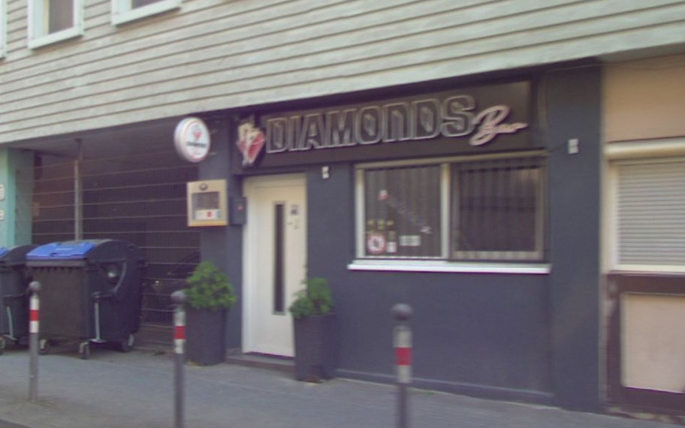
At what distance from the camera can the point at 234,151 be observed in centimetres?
875

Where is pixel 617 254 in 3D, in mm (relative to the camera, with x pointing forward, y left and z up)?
(6638, -2276, -334)

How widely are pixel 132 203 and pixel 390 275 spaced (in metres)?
18.1

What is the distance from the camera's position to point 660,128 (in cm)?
643

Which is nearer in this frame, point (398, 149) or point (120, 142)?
point (398, 149)

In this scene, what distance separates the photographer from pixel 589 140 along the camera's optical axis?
6581 mm

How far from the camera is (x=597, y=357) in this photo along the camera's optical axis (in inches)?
259

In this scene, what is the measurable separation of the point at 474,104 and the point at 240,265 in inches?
131

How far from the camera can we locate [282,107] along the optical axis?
27.5 ft

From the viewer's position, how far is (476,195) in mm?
7206

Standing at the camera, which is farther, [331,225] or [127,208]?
[127,208]

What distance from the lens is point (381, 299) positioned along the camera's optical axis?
302 inches

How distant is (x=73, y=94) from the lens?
388 inches

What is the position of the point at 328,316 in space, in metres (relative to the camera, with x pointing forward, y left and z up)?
(7.82, 0.16, -1.03)

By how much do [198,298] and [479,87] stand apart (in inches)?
150

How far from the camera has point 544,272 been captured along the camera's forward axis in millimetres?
6842

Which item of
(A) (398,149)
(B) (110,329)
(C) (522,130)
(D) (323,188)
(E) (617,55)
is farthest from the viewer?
(B) (110,329)

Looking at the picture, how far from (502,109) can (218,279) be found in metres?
3.68

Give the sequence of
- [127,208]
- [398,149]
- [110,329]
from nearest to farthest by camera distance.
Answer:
[398,149], [110,329], [127,208]

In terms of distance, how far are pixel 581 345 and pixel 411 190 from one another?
3.13 meters

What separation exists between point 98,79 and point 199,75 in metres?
1.80

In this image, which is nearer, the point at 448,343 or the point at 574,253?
the point at 574,253

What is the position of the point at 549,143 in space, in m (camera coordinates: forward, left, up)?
(6.83, -1.78, 0.60)
